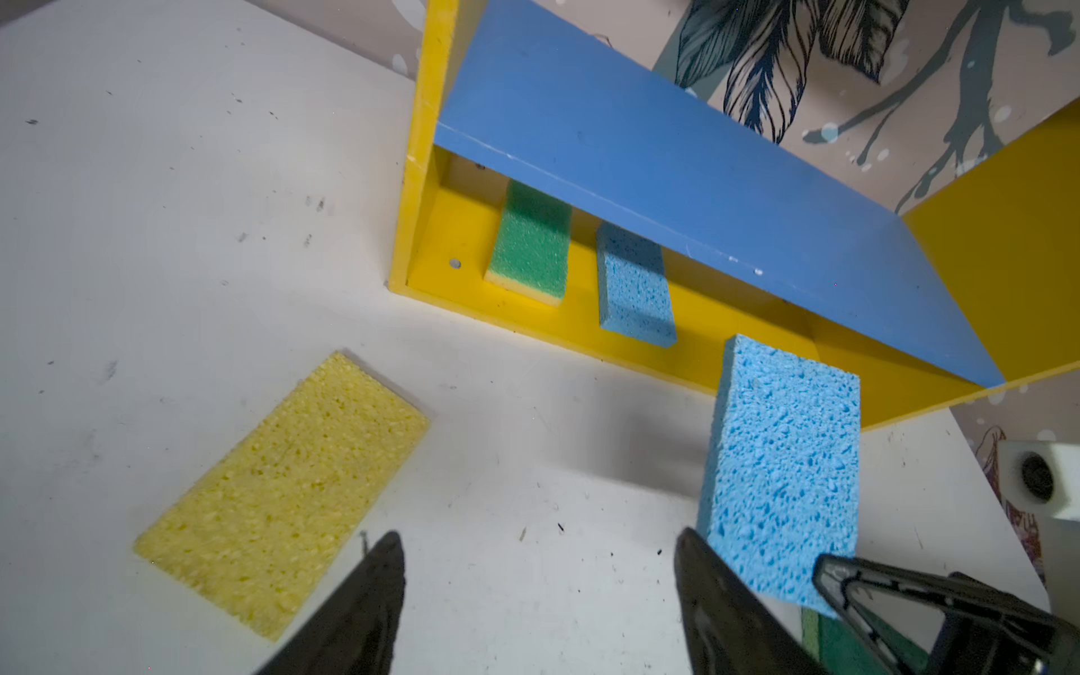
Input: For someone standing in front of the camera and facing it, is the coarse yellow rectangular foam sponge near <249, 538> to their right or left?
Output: Right.
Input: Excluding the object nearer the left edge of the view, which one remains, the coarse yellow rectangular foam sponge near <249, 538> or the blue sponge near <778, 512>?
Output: The blue sponge.
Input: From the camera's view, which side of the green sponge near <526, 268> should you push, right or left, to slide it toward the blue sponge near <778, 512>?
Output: Left.
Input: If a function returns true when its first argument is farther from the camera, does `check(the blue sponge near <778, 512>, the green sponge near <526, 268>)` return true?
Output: No.
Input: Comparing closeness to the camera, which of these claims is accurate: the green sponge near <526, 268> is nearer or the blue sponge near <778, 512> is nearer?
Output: The blue sponge is nearer.
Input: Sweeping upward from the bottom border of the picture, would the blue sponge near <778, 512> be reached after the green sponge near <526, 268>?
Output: No.
